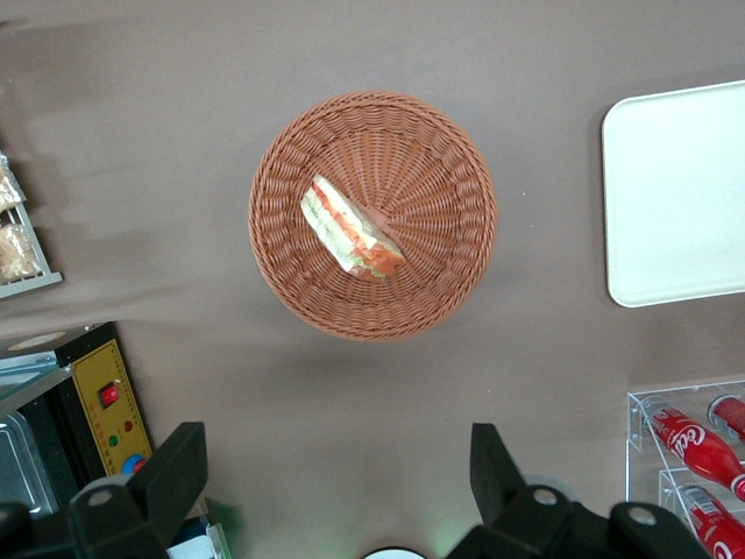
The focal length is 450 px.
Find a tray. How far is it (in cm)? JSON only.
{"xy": [681, 192], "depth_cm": 57.5}
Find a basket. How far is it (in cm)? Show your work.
Pixel: (454, 175)
Endpoints: (372, 92), (372, 340)
Size in the image = 340 - 92 = 248 px
Physical size ≈ 28.9 cm
Distance from the camera = focal length × physical size / size in the image = 450 × 28.9 / 248 = 52.4 cm
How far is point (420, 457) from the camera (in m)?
0.664
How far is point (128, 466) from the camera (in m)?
0.585
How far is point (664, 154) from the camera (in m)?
0.565
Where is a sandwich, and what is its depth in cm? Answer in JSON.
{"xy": [349, 227], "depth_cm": 48.5}
